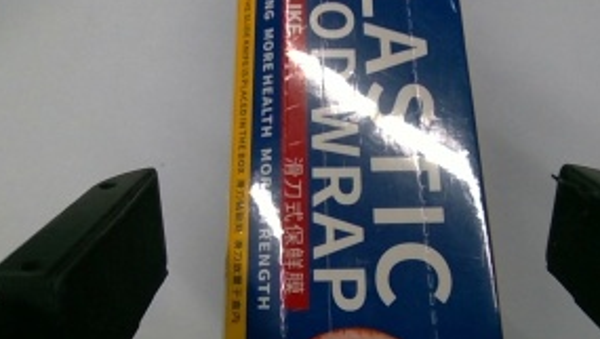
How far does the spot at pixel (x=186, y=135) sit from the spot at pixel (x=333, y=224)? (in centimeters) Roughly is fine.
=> Estimated: 8cm.
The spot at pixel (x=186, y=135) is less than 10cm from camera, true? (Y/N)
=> N
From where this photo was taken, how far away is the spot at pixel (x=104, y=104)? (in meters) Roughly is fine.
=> It's 0.16m away.
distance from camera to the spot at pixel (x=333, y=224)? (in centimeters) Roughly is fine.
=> Estimated at 9cm.
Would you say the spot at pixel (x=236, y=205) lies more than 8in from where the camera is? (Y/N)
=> N
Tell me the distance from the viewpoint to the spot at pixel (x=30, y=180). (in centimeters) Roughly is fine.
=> That's 16cm.
